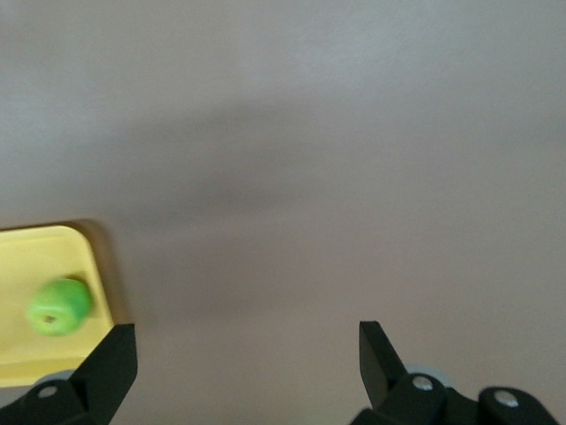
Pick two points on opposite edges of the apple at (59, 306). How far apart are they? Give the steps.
Actual size ~ 7.6 cm
Edge pixels: (41, 288), (79, 326)
Size in pixels = sqrt((79 - 41)**2 + (326 - 288)**2) = 54 px
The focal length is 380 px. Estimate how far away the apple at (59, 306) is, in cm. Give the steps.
Depth = focal length * actual size / size in pixels = 380 * 7.6 / 54 = 53.5 cm
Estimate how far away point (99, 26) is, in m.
0.481
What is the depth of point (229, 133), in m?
0.510
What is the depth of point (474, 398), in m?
0.586
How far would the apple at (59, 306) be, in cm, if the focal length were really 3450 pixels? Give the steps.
Depth = focal length * actual size / size in pixels = 3450 * 7.6 / 54 = 485.6 cm
